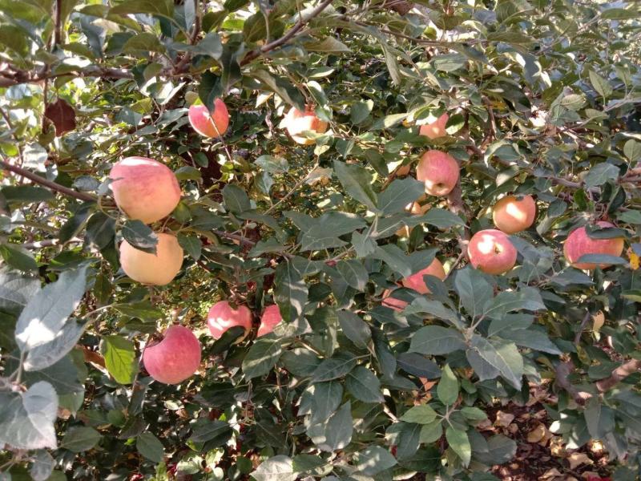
Tell me how far into the scene the ripe apple at column 144, row 188 sits, measured from the camera. No need to be exact. Answer in a sentence. It's about 81 centimetres away.
Can I get the width of the ripe apple at column 144, row 188? No need to be exact. Tell me briefly. 9 centimetres or so.
I need the actual distance from the ripe apple at column 144, row 188 to the green leaf at column 50, row 310, not the on-screen one. No need to be exact. Tell me briefly. Somewhere around 28 centimetres.
how long the green leaf at column 50, row 310 in real life
No need to be exact. Tell me briefly. Somewhere around 8 centimetres.
Let me know the depth of the green leaf at column 50, row 310. No need to be exact. Answer in a sentence. It's about 55 centimetres away.
